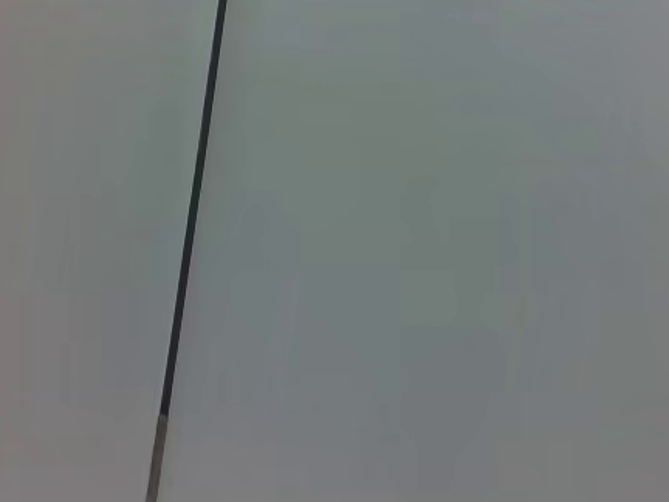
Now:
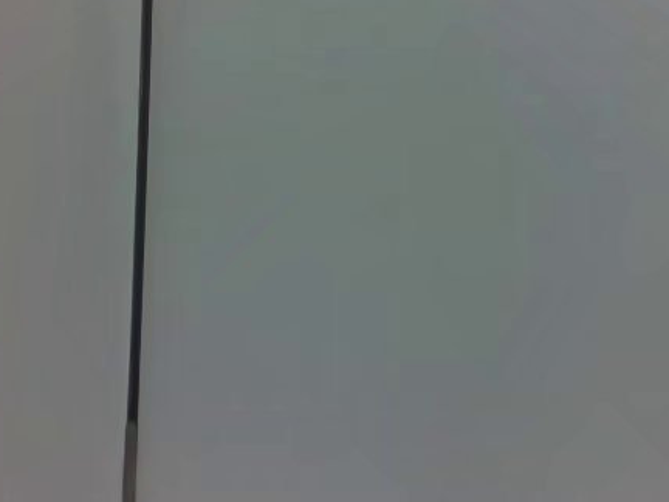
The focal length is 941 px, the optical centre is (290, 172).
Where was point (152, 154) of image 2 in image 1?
[202, 205]
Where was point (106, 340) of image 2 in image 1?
[149, 351]
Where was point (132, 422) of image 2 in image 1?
[163, 420]
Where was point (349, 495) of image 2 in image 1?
[332, 500]
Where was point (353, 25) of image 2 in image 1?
[375, 118]
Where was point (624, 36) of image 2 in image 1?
[595, 149]
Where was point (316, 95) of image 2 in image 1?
[339, 171]
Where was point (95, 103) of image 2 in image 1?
[162, 160]
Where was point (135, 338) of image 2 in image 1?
[173, 352]
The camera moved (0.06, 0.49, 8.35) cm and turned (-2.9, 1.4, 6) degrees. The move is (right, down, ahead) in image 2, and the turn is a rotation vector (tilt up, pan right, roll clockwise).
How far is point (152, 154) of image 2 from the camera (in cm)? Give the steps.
Same point in image 1: (202, 205)
Lens distortion: small
Without the rotation = (202, 205) rotated by (2.9, -1.4, -6) degrees = (180, 168)
Parallax in x = 180 - 152 = 28 px
Pixels from centre = 180 - 290 = -110 px
Depth = (focal length · move right - pixels from centre · move ahead) / parallax = (941 · 0.06 - (-110) · 8.35) / 28 = (56.46 - (-918.5)) / 28 = 974.96 / 28 = 34.8 cm
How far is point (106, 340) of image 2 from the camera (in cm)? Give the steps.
Same point in image 1: (149, 351)
Lens distortion: small
Without the rotation = (149, 351) rotated by (2.9, -1.4, -6) degrees = (144, 318)
Parallax in x = 144 - 106 = 38 px
Pixels from centre = 144 - 290 = -146 px
Depth = (focal length · move right - pixels from centre · move ahead) / parallax = (941 · 0.06 - (-146) · 8.35) / 38 = (56.46 - (-1219.1)) / 38 = 1275.56 / 38 = 33.6 cm
